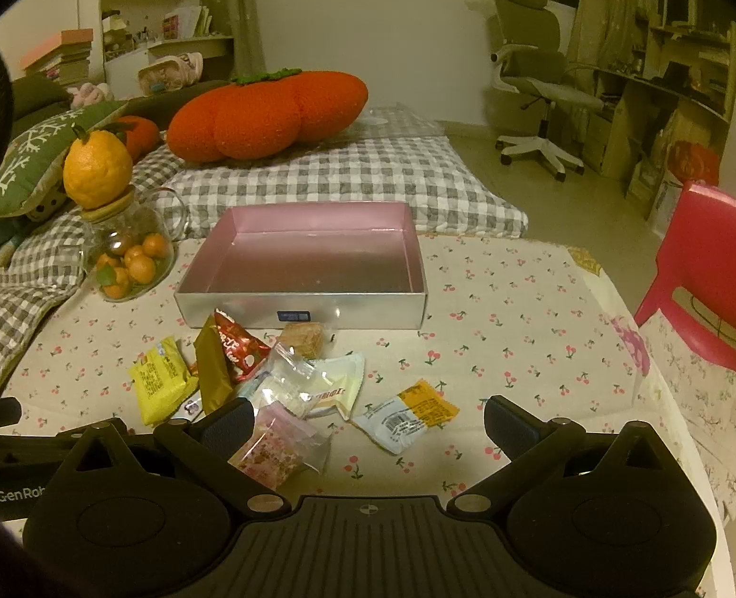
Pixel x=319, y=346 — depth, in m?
Roughly 0.307 meters.
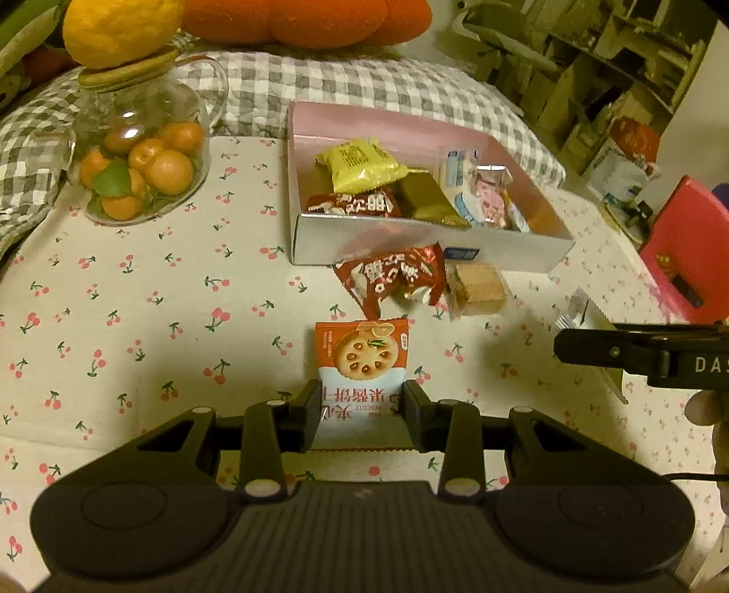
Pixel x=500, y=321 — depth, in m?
Roughly 0.245 meters.
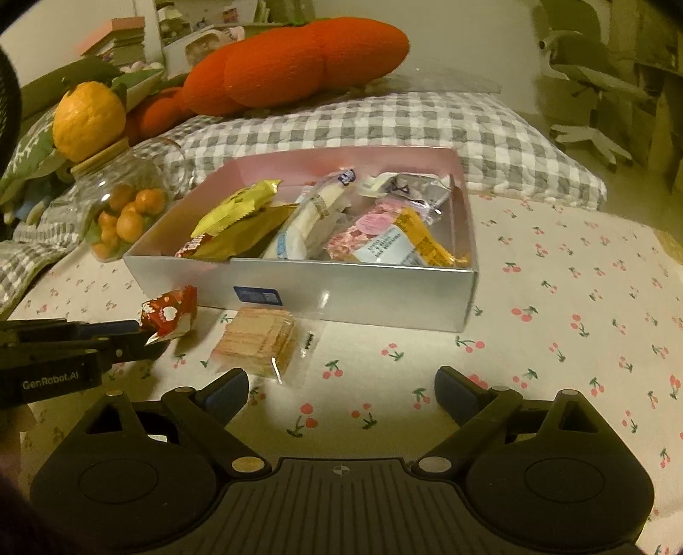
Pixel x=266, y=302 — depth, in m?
Roughly 0.194 meters.
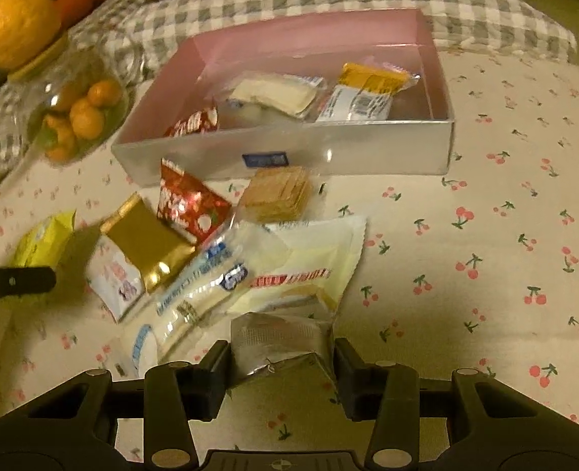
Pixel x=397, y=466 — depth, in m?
Roughly 0.052 meters.
